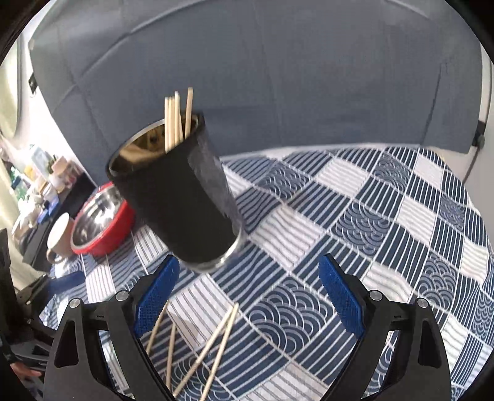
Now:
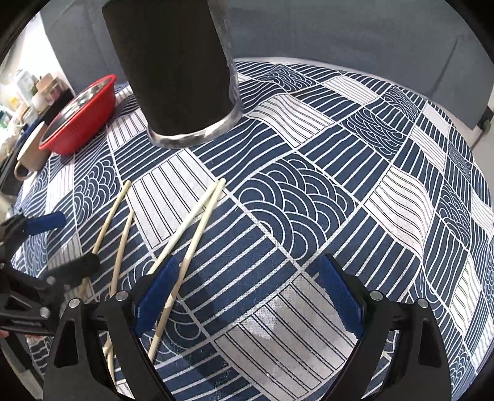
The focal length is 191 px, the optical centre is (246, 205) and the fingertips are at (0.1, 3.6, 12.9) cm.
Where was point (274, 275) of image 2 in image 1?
[274, 364]
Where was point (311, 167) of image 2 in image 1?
[302, 286]
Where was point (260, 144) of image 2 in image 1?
[261, 273]
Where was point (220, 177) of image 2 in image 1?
[235, 301]
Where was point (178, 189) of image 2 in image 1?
[206, 309]
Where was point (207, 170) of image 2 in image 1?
[225, 295]
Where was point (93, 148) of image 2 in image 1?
[124, 255]
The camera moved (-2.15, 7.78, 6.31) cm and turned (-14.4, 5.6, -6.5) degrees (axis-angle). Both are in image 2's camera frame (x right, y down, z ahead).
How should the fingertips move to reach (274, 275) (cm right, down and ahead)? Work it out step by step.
Match in image 1: (274, 364)
Lens distortion: too large to triangulate
Depth ~ 11.6 cm
Right of the camera ~ 1.8 cm
Down from the camera ~ 4.5 cm
Offset = (right, down, depth) - fingertips = (1.8, 4.5, 11.6) - (0.1, 3.6, 12.9) = (1.7, 0.9, -1.3) cm
Would the fingertips close on that exact spot? yes
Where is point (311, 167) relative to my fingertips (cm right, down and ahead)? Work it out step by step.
Match in image 1: (302, 286)
Lens distortion: too large to triangulate
Depth ~ 15.4 cm
Right of the camera ~ 5.6 cm
Down from the camera ~ -3.3 cm
Offset = (right, down, depth) - fingertips = (5.6, -3.3, 15.4) - (0.1, 3.6, 12.9) = (5.5, -6.9, 2.5) cm
Would the fingertips close on that exact spot? no
